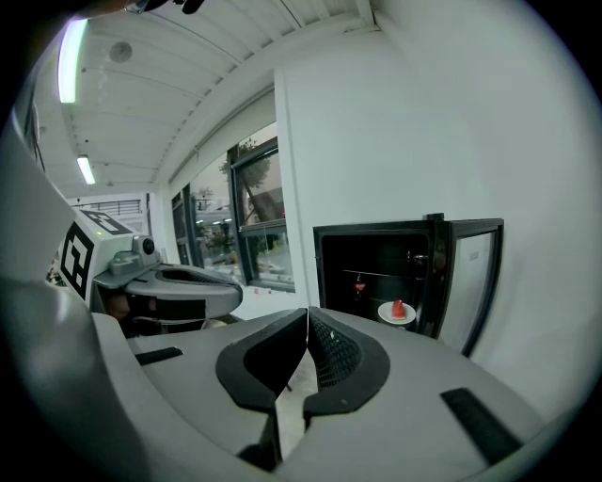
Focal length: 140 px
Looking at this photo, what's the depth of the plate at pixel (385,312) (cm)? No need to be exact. 50 cm
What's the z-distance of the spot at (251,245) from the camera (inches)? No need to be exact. 64 in
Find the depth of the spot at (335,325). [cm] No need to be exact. 8 cm
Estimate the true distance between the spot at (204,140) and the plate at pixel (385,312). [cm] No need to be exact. 285 cm
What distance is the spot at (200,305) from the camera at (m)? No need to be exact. 0.10 m
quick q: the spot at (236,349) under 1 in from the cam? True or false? False
